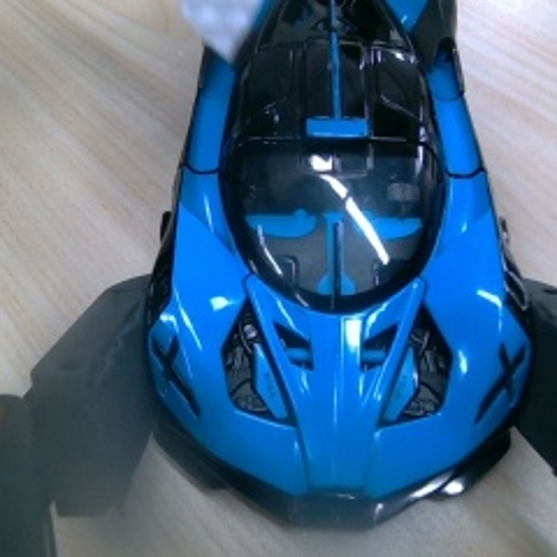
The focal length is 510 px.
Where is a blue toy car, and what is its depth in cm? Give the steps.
Pixel: (340, 349)
Edge pixels: (158, 262), (509, 262)
Apparent span = 509 - 158 = 351 px
True span ~ 5.6 cm
Distance from the camera = focal length * true span / apparent span = 510 * 5.6 / 351 = 8.1 cm
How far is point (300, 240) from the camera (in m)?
0.093
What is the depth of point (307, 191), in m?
0.095
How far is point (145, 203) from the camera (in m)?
0.129
